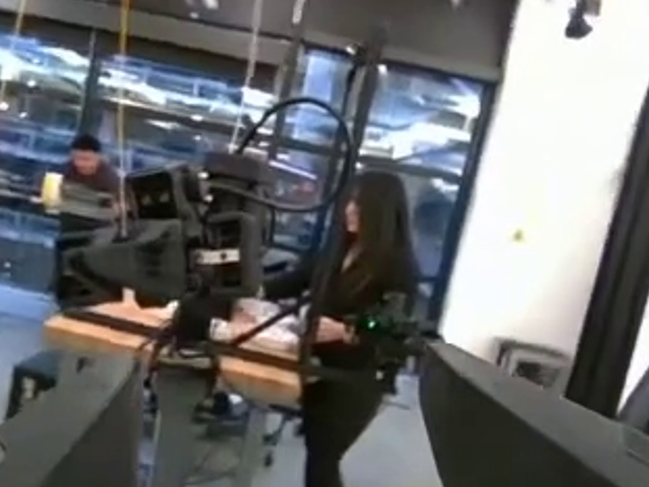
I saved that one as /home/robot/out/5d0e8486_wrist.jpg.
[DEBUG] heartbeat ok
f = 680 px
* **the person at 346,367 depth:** 2.1 meters
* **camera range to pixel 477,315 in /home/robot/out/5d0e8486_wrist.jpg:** 4.3 meters
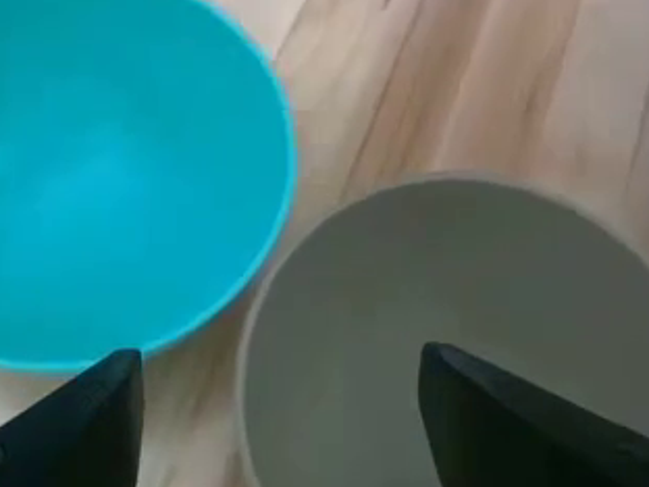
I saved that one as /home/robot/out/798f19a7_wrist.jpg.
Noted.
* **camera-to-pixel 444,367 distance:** 0.1 meters
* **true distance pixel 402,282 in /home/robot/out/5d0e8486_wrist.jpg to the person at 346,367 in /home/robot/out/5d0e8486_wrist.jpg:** 0.3 meters
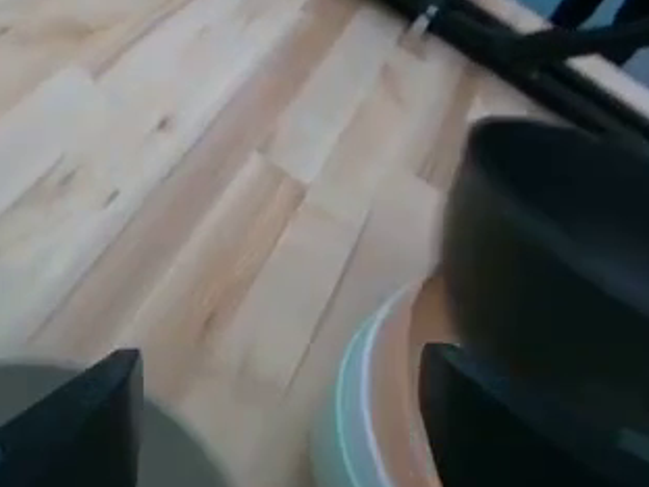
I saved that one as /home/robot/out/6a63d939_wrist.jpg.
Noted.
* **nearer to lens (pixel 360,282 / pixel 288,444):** pixel 288,444
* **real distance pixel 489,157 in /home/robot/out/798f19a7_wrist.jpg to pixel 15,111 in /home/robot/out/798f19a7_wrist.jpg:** 0.2 meters
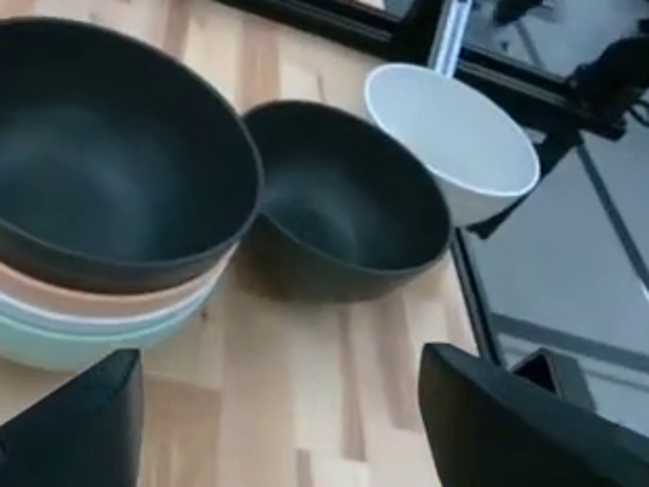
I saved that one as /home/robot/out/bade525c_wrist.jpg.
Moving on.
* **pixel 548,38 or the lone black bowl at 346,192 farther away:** pixel 548,38
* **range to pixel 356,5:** 0.7 meters
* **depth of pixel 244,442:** 0.4 meters
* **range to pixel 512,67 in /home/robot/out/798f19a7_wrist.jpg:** 0.4 meters
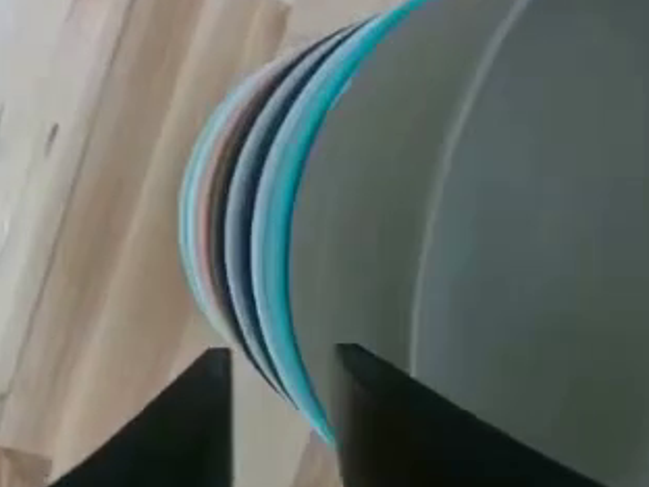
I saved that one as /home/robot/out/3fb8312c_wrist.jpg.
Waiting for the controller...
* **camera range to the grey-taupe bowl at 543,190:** 0.2 meters
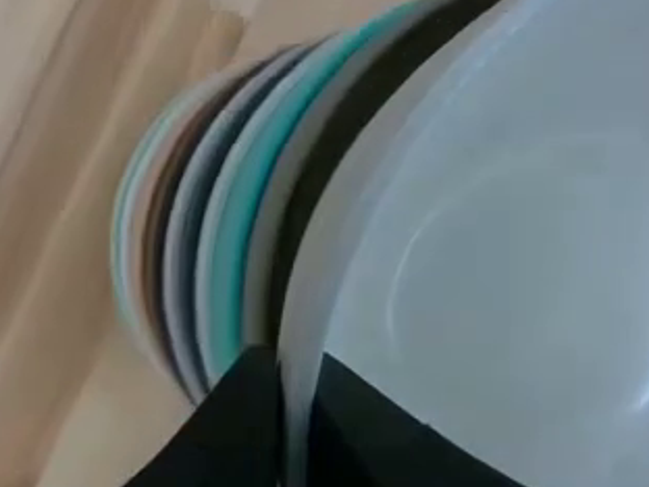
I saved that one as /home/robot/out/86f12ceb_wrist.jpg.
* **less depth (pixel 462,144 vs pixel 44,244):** pixel 462,144
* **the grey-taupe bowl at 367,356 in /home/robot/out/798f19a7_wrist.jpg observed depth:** 0.3 meters
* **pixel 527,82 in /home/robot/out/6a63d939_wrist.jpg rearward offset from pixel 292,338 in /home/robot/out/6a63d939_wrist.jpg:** 0.3 meters
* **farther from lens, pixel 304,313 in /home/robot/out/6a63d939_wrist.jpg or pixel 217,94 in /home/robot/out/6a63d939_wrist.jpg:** pixel 217,94 in /home/robot/out/6a63d939_wrist.jpg
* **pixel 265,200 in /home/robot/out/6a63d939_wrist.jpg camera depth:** 0.4 meters
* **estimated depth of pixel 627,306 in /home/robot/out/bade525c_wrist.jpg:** 2.1 meters
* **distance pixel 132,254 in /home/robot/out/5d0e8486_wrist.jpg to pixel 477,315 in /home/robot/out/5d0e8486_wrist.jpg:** 4.0 meters
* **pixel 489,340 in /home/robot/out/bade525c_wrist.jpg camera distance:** 0.5 meters
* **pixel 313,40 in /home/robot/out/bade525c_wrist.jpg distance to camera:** 0.7 meters
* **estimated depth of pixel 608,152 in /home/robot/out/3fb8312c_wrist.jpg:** 0.2 meters
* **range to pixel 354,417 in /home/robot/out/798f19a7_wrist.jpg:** 0.3 meters
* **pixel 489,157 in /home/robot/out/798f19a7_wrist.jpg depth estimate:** 0.3 meters
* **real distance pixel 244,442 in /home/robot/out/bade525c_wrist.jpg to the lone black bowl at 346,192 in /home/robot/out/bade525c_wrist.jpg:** 0.2 meters
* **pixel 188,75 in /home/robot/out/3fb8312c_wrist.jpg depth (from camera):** 0.3 meters
